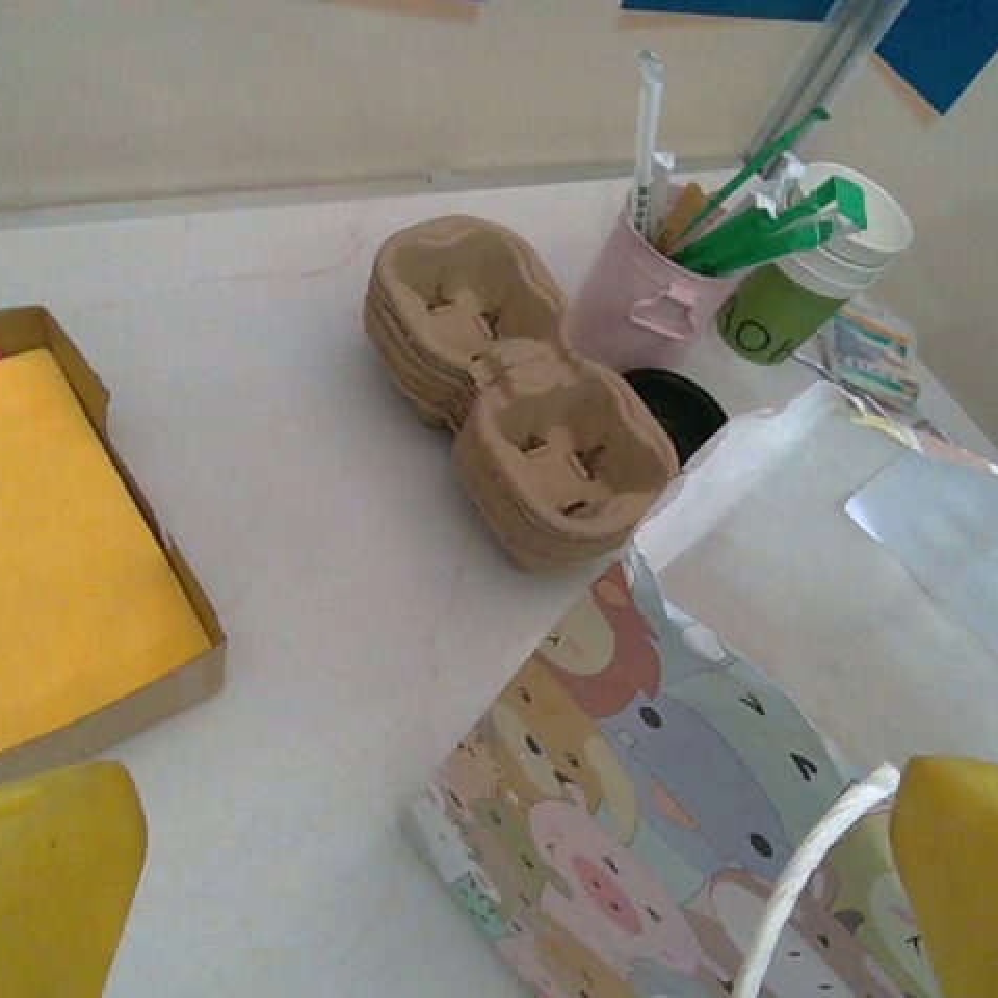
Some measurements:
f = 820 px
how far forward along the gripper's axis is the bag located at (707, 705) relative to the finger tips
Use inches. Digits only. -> 2.9
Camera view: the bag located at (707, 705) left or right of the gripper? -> right
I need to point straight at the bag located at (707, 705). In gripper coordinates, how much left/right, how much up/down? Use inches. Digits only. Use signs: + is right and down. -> (1.7, 1.8)
